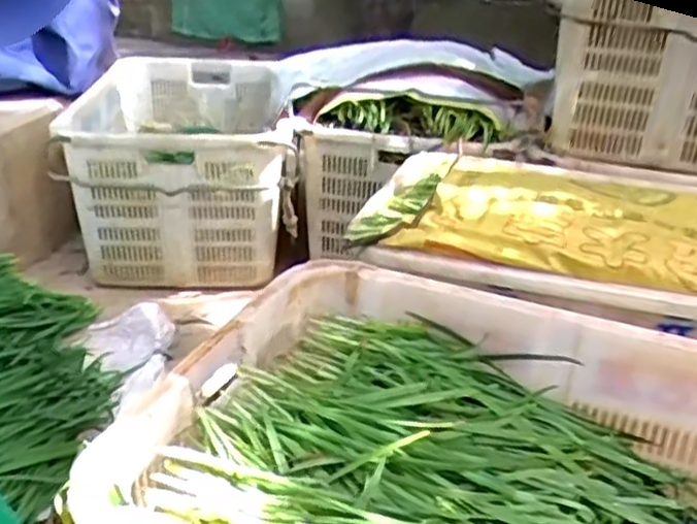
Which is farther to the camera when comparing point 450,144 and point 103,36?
point 103,36

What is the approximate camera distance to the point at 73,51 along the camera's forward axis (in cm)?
151.6

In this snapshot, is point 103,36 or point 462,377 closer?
point 462,377

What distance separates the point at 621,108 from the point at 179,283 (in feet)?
3.038

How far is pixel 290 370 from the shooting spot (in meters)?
0.778

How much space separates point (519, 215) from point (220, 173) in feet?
2.037

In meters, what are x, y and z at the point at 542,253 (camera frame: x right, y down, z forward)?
(0.247, -0.011, 0.922)

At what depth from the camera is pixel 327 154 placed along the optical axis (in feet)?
4.632

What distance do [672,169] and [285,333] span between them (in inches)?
35.73

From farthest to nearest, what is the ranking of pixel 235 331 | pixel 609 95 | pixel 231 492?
pixel 609 95, pixel 235 331, pixel 231 492

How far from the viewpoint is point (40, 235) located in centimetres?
158.8

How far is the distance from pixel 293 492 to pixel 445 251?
1.435 feet

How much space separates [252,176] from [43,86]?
561 millimetres

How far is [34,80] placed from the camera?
155.9cm

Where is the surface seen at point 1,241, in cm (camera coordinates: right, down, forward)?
(-73.0, -4.2, 152.9)

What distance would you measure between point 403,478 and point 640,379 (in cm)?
33.6

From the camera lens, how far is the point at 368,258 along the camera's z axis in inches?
37.44

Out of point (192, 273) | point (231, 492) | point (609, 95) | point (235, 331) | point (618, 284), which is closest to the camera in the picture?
point (231, 492)

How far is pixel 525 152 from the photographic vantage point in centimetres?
135.6

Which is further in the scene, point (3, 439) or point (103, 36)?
point (103, 36)

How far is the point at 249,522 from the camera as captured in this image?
557 millimetres

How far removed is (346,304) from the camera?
89.4cm

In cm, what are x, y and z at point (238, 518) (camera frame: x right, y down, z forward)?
(-8.4, 19.7, 55.8)
